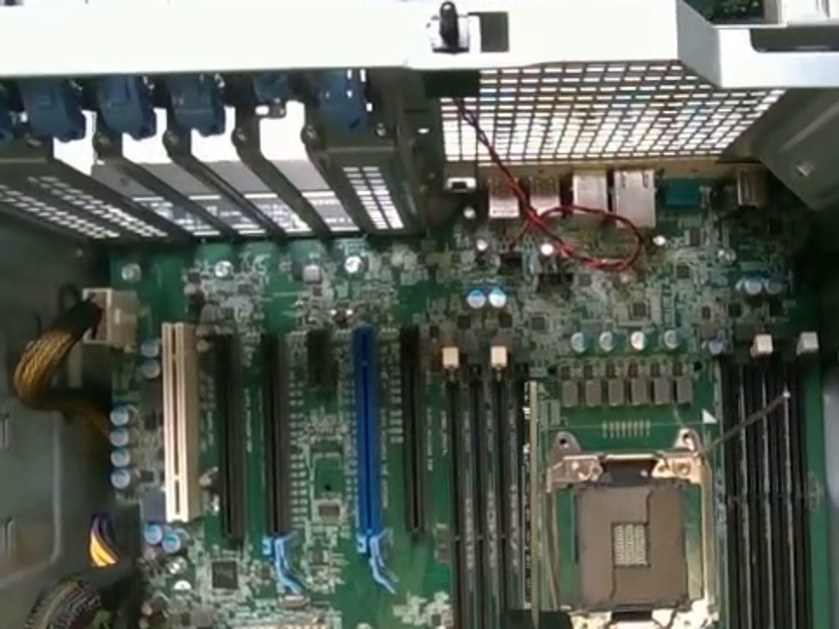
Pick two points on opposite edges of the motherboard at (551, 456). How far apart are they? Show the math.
Real size: about 31.5 cm
Opposite edges: (115, 488), (821, 437)
Size in the image = sqrt((821 - 115)^2 + (488 - 437)^2) = 708 px
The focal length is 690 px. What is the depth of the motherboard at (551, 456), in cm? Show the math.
Depth = focal length * real size / size in the image = 690 * 31.5 / 708 = 30.7 cm
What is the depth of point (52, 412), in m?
0.274
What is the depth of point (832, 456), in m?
0.308
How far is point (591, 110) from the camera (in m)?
0.227
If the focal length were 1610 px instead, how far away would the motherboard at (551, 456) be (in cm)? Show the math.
Depth = focal length * real size / size in the image = 1610 * 31.5 / 708 = 71.6 cm
